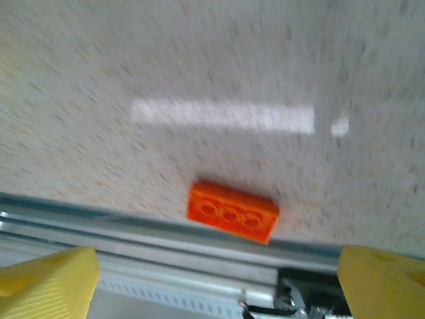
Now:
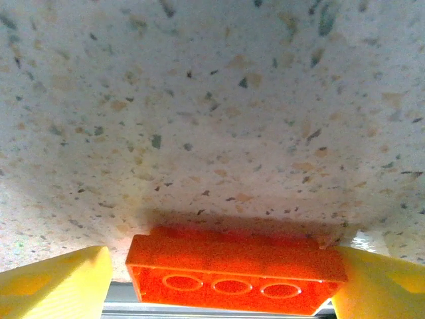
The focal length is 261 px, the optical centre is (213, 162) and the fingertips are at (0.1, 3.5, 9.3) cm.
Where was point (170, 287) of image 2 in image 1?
[203, 212]
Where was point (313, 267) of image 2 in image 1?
[265, 207]
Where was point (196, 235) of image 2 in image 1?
[217, 185]
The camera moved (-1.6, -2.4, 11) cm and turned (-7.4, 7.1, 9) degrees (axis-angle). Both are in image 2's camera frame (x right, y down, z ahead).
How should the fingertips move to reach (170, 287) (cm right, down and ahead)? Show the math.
Match in image 1: (203, 212)
Lens distortion: small
Without the rotation = (203, 212) rotated by (7.4, -7.1, -9) degrees = (176, 182)
Shift in y = 182 - 287 = -105 px
Pixels from centre = 182 - 162 = 20 px
Depth = (focal length * move down - pixels from centre * move ahead) / shift = (261 * (-2.4) - 20 * 11) / (-105) = (-626.4 - 220) / (-105) = -846.4 / (-105) = 8.1 cm
Right of the camera = (x - centre x) * depth / focal length = (170 - 213) * 8.1 / 261 = -1.3 cm
Down from the camera = (y - centre y) * depth / focal length = (287 - 162) * 8.1 / 261 = 3.9 cm
From the fingertips = (right, down, depth) - fingertips = (-1.3, 3.9, 8.1) - (0.1, 3.5, 9.3) = (-1.4, 0.4, -1.2) cm
Would the fingertips close on that exact spot? yes
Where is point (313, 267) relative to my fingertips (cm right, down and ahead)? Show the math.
Match in image 1: (265, 207)
Lens distortion: small
Without the rotation = (265, 207) rotated by (7.4, -7.1, -9) degrees = (235, 167)
Shift in y = 167 - 267 = -100 px
Pixels from centre = 167 - 162 = 5 px
Depth = (focal length * move down - pixels from centre * move ahead) / shift = (261 * (-2.4) - 5 * 11) / (-100) = (-626.4 - 55) / (-100) = -681.4 / (-100) = 6.8 cm
Right of the camera = (x - centre x) * depth / focal length = (313 - 213) * 6.8 / 261 = 2.6 cm
Down from the camera = (y - centre y) * depth / focal length = (267 - 162) * 6.8 / 261 = 2.7 cm
From the fingertips = (right, down, depth) - fingertips = (2.6, 2.7, 6.8) - (0.1, 3.5, 9.3) = (2.5, -0.8, -2.5) cm
Would the fingertips close on that exact spot? maybe
